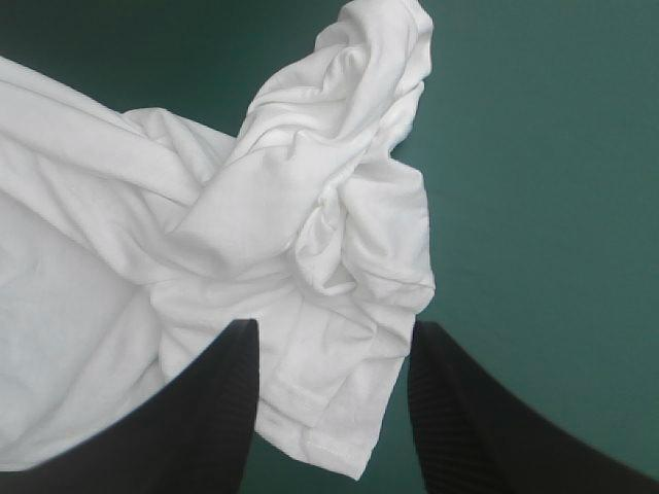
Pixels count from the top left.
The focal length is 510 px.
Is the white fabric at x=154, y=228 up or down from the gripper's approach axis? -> down
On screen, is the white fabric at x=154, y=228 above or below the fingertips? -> above
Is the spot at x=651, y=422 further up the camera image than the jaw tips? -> no
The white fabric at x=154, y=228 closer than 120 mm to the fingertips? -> no
